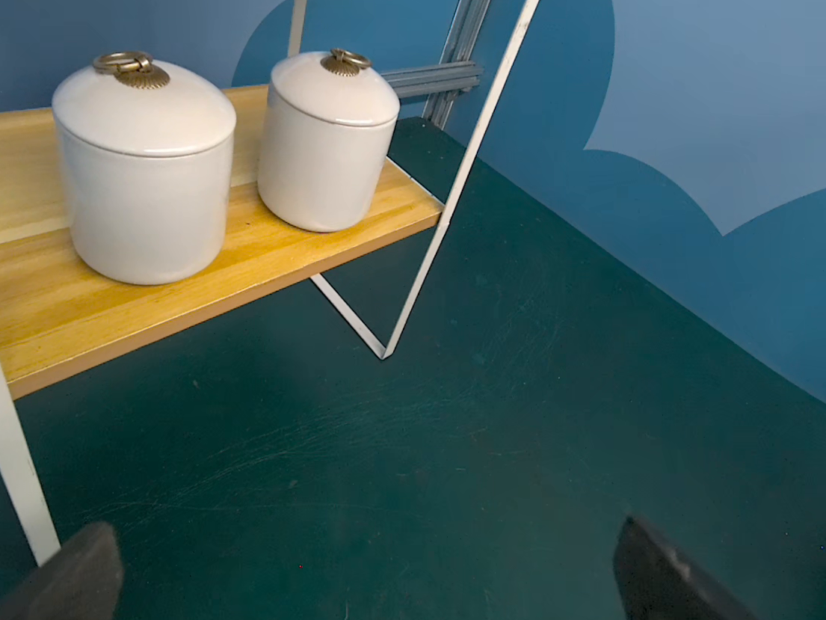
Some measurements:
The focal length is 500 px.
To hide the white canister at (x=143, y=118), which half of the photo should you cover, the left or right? Left.
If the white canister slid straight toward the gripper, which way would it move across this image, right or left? Right.
